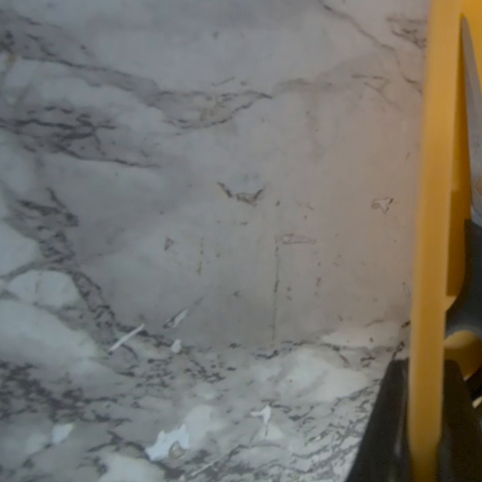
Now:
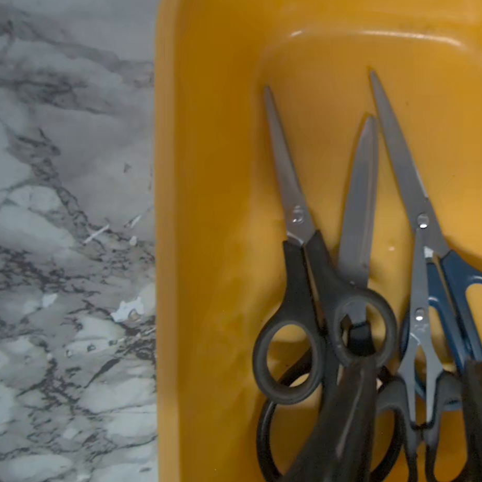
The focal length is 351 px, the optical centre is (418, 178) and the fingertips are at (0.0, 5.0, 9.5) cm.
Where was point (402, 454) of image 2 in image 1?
out of view
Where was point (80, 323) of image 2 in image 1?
[104, 464]
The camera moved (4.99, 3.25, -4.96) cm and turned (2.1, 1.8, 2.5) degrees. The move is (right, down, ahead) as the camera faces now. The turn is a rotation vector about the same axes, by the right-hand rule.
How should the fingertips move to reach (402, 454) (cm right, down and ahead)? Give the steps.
Same point in image 1: out of view, so can't triangulate
Depth by eye ≈ 17.1 cm
Right of the camera ≈ -0.8 cm
Down from the camera ≈ 12.6 cm
From the fingertips = (right, down, depth) − fingertips = (-0.8, 12.6, 17.1) − (0.0, 5.0, 9.5) = (-0.8, 7.6, 7.6) cm
Is that point where the fingertips would close? no
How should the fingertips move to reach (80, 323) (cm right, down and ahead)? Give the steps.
Same point in image 1: (104, 464)
Lens distortion: small
With the camera's turn undone = (104, 464) rotated by (-2.1, -1.8, -2.5) degrees = (87, 510)
Shift in y = 510 − 323 = 187 px
Pixels from centre = 510 − 178 = 332 px
Depth = (focal length × move down − pixels from centre × move ahead) / shift = (351 × 3.25 − 332 × (-4.96)) / 187 = (1140.75 − (-1646.72)) / 187 = 2787.47 / 187 = 14.9 cm
Right of the camera ≈ -14.4 cm
Down from the camera ≈ 5.8 cm
From the fingertips = (right, down, depth) − fingertips = (-14.4, 5.8, 14.9) − (0.0, 5.0, 9.5) = (-14.4, 0.8, 5.4) cm
Is that point where the fingertips would close? no
